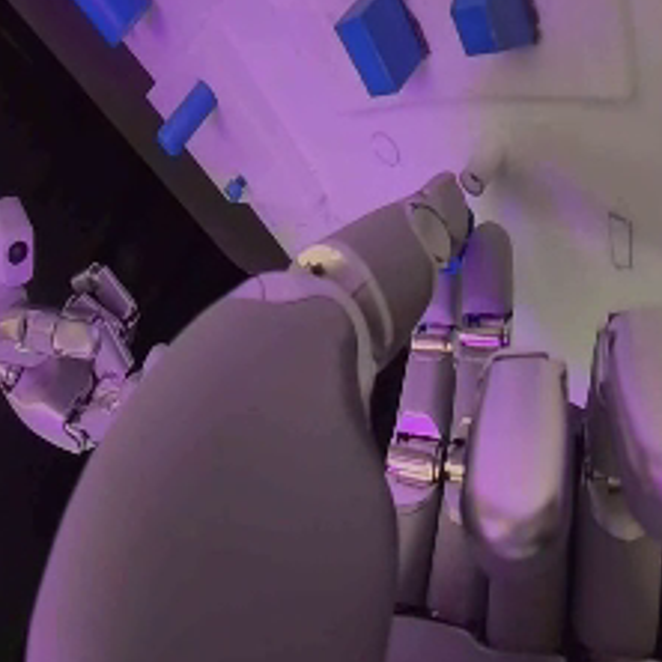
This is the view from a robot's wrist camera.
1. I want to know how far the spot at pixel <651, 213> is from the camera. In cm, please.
Estimated at 9.4cm.
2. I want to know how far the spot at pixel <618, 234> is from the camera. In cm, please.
Estimated at 10.9cm.
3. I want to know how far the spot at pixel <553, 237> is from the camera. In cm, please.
Estimated at 13.3cm.
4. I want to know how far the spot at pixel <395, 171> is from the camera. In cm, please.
Estimated at 17.7cm.
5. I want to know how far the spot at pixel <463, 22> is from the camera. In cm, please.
Estimated at 7.5cm.
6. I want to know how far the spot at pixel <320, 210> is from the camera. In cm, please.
Estimated at 26.3cm.
